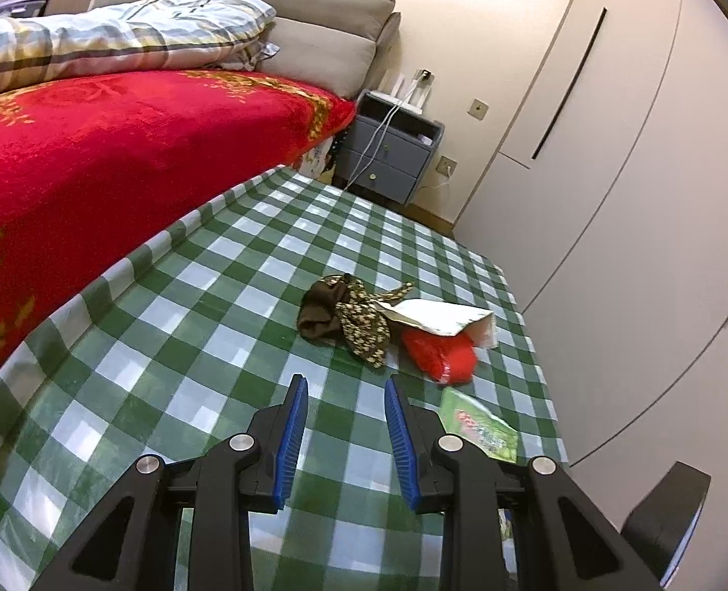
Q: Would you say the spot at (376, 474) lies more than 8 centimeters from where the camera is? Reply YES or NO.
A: YES.
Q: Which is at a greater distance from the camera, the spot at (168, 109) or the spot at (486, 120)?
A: The spot at (486, 120) is the farther one.
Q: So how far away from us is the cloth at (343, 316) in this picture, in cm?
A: The camera is 25.6 centimeters from the cloth at (343, 316).
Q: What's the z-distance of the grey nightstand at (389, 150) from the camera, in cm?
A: About 109.9 centimeters from the camera.
